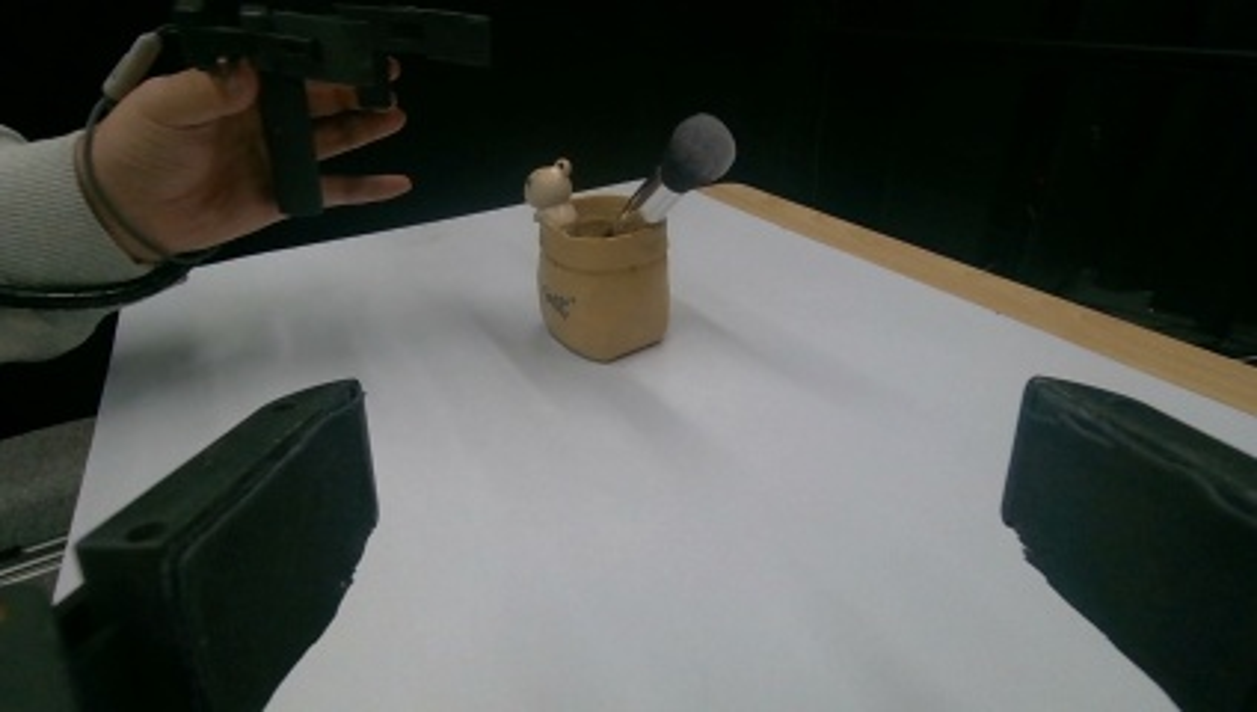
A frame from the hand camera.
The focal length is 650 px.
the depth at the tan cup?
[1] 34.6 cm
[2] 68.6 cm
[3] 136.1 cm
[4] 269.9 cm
1
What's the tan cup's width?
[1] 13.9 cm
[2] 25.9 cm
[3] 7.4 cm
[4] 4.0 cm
3
